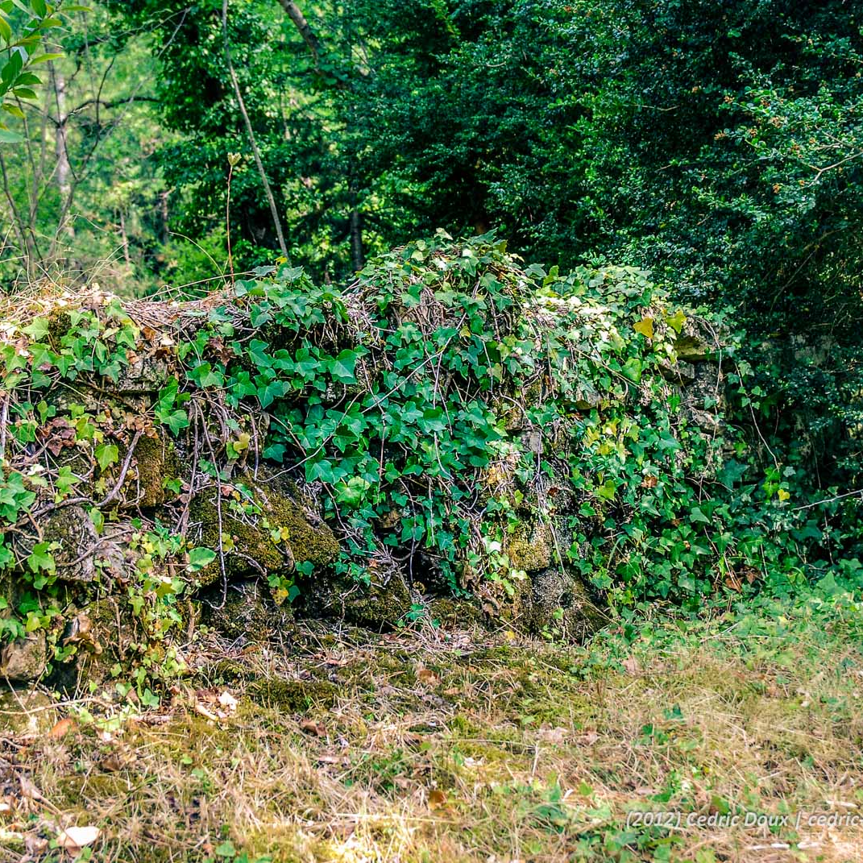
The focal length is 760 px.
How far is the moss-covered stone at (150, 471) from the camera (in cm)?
332.0
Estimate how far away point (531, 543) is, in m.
4.184
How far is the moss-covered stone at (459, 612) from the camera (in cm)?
393.0
